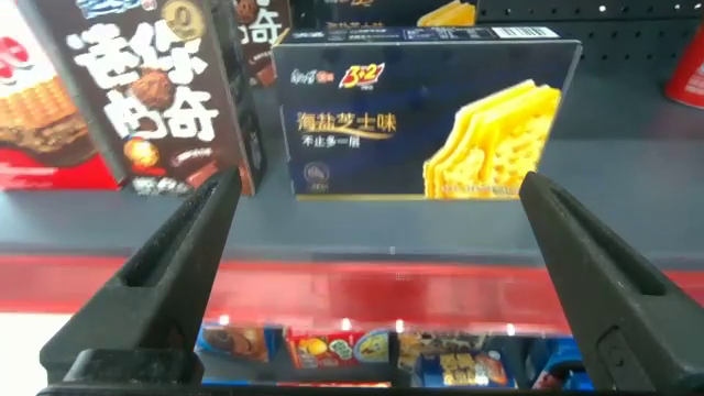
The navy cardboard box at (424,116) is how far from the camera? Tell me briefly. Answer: Close to 21.2 cm.
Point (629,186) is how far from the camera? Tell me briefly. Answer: Close to 25.8 cm.
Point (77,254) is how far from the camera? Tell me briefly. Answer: Close to 22.7 cm.
